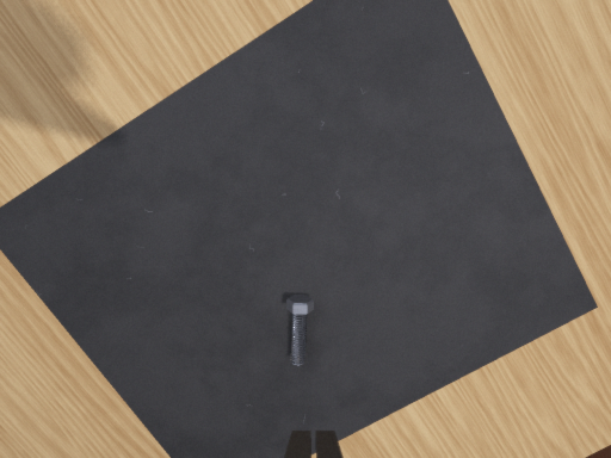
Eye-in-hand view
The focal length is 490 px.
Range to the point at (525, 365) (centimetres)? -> Close to 33.9 cm.
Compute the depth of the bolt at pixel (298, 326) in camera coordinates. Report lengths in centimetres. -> It's 31.7 cm away.
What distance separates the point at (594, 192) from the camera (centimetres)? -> Looks like 30.7 cm.
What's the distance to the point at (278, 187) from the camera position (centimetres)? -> Approximately 30.5 cm.
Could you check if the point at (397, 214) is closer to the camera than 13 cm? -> No
